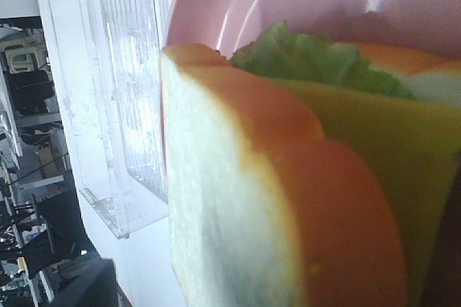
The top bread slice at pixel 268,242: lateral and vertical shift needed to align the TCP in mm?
10 mm right, 37 mm up
